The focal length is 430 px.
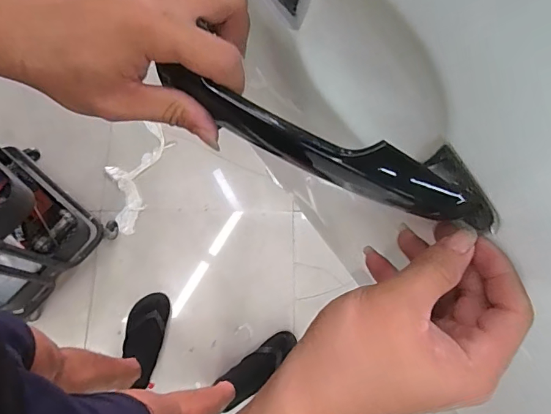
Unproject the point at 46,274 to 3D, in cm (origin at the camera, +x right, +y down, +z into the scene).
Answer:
(-59.7, 17.6, 113.5)

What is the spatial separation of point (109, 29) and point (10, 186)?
0.87m

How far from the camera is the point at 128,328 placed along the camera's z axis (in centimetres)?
124.2

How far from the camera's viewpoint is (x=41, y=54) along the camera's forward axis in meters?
0.23

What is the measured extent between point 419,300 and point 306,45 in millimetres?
185

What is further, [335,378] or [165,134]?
[165,134]

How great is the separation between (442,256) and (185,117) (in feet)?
0.54

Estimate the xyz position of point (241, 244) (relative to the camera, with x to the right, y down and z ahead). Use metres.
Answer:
(-0.111, 0.119, 1.404)

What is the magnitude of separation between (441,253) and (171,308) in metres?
1.21

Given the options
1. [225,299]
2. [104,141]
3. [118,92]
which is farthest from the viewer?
[104,141]

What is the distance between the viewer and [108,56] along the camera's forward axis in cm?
22.6

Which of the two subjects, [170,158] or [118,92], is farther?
[170,158]

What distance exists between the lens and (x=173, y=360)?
128.9 centimetres

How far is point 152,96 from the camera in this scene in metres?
0.25

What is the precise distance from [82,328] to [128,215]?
403 mm

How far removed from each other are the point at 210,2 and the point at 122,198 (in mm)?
1247

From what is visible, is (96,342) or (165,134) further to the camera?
(165,134)

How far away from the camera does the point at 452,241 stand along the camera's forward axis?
0.24 m

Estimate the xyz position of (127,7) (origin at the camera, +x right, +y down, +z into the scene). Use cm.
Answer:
(-7.4, -10.0, 21.8)

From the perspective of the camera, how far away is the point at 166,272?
4.444 feet

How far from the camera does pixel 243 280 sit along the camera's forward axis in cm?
137.4

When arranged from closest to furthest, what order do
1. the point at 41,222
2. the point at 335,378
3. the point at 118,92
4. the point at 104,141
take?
the point at 335,378 → the point at 118,92 → the point at 41,222 → the point at 104,141

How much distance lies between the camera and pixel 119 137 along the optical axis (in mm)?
1682
